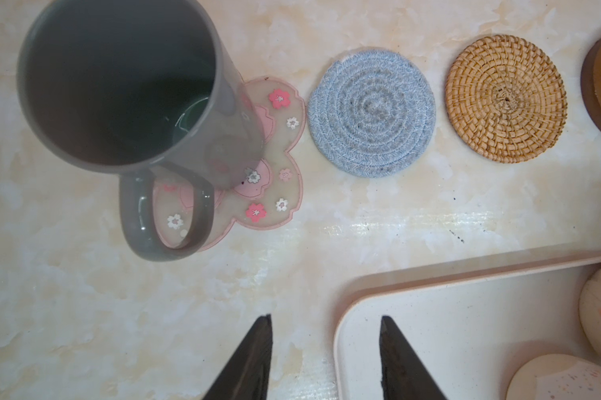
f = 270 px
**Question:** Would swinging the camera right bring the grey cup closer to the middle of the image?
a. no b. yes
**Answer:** a. no

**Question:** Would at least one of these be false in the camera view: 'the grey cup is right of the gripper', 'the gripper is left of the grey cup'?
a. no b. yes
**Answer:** b. yes

